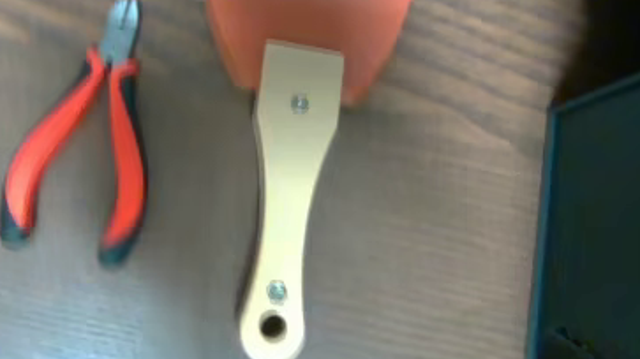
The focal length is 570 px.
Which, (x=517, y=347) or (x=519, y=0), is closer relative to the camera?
(x=517, y=347)

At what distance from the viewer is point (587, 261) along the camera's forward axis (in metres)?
0.234

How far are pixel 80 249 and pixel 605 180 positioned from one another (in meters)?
0.207

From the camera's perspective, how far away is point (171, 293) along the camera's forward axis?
22.6 centimetres

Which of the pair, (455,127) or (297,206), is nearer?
(297,206)

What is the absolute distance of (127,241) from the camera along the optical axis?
0.707 ft

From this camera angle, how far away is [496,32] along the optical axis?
278mm

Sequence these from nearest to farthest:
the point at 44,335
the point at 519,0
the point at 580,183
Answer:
the point at 44,335
the point at 580,183
the point at 519,0

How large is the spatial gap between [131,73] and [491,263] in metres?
0.175

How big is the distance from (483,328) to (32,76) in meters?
0.218

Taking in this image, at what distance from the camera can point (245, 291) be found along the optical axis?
0.231 metres

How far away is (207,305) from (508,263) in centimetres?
13.3

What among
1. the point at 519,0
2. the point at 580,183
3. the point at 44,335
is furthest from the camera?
the point at 519,0

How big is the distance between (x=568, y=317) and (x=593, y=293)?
0.054 ft

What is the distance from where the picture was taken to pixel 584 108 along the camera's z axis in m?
0.255

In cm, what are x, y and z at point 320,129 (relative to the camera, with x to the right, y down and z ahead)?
(-0.1, -2.0, 23.2)

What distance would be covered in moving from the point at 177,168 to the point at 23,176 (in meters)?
0.059

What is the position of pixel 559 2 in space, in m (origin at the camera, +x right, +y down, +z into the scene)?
(0.117, -0.087, 0.289)

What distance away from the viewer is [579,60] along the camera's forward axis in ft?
0.941

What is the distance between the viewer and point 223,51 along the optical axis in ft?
0.777

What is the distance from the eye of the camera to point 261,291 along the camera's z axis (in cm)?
21.8

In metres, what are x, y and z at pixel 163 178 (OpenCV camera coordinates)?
(-0.065, 0.000, 0.231)
